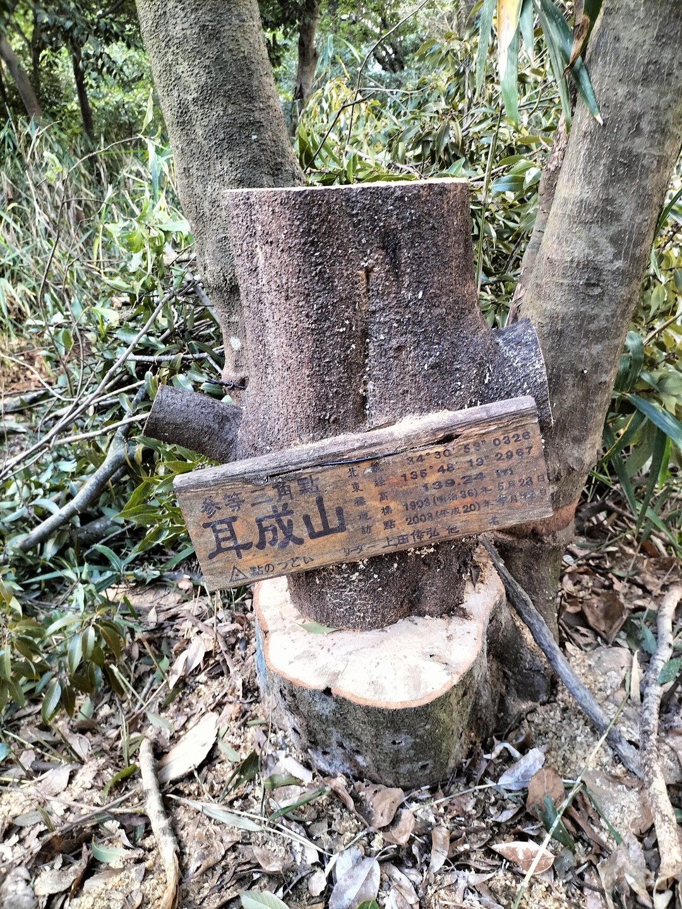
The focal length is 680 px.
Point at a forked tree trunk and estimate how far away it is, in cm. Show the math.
Location: (367, 351)
Opposite edges: (349, 187), (396, 620)
Span in pixels = sqrt((396 - 349)**2 + (620 - 187)**2) = 436 px
True span ~ 49.7 cm
Distance from the camera = focal length * true span / span in pixels = 680 * 49.7 / 436 = 77.5 cm
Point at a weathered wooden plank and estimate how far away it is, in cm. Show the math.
Location: (368, 493)
Opposite edges: (191, 534), (540, 454)
Span in pixels = sqrt((540 - 191)**2 + (534 - 454)**2) = 358 px
True span ~ 40.2 cm
Distance from the camera = focal length * true span / span in pixels = 680 * 40.2 / 358 = 76.4 cm
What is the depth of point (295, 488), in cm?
76.1
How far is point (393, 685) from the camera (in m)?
0.822
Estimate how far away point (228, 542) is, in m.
0.779
